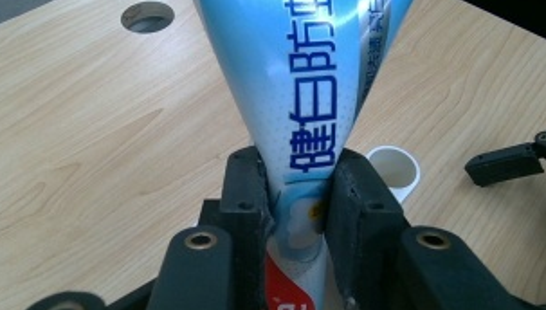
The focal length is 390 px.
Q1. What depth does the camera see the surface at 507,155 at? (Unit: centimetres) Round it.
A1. 25 centimetres

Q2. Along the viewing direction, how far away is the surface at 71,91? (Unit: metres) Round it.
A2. 0.30 metres

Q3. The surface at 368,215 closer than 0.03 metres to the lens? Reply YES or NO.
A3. NO

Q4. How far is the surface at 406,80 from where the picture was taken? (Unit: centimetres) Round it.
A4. 33 centimetres

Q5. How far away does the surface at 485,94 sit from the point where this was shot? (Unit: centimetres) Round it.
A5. 33 centimetres

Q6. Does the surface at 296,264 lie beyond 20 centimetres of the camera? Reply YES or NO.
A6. NO

